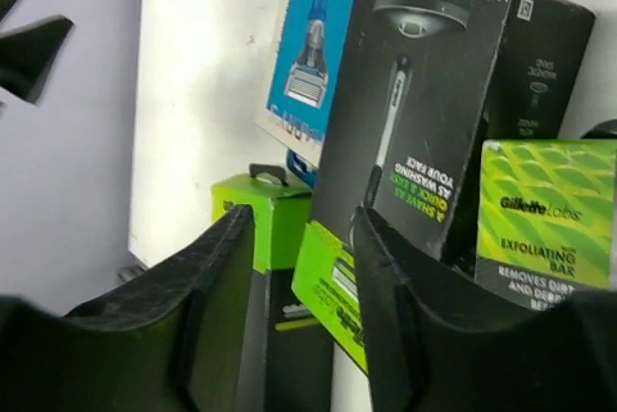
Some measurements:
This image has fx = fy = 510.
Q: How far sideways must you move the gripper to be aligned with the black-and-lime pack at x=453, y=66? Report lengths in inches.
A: right: 2.4 in
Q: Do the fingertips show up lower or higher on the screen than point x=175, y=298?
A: higher
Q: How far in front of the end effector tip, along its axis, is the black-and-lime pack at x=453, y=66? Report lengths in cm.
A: 7.0 cm
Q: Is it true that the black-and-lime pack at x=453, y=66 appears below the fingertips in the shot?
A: no
